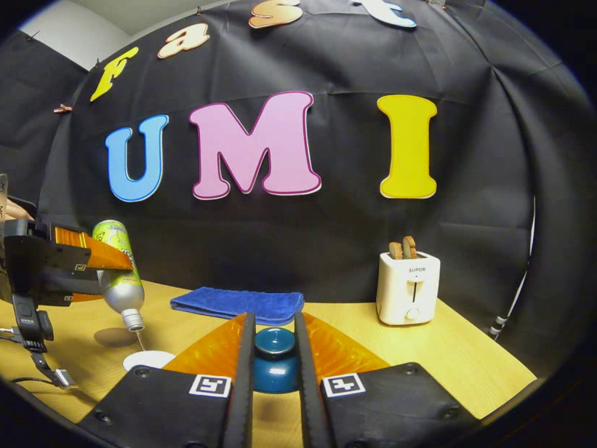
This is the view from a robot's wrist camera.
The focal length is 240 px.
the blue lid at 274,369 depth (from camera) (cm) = 9.4
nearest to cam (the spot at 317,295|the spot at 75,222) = spot at 317,295
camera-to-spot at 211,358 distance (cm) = 8.5
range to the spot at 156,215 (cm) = 75.1
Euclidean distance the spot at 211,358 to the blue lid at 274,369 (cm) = 3.1
